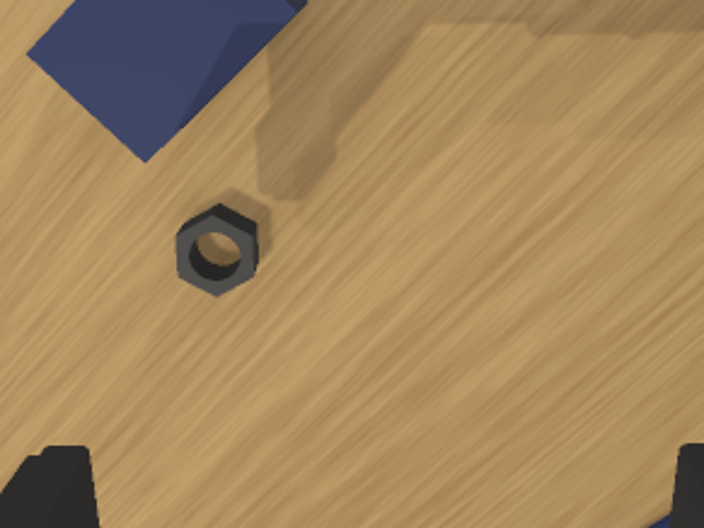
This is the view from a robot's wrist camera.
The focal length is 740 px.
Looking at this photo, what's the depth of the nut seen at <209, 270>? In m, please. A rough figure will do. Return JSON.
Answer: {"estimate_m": 0.20}
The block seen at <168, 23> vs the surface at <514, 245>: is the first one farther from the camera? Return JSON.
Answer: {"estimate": false}
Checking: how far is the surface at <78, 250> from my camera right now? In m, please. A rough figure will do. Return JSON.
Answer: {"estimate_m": 0.20}
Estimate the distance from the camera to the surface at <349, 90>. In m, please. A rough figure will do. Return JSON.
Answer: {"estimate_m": 0.18}
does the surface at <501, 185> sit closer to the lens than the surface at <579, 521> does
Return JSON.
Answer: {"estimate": true}
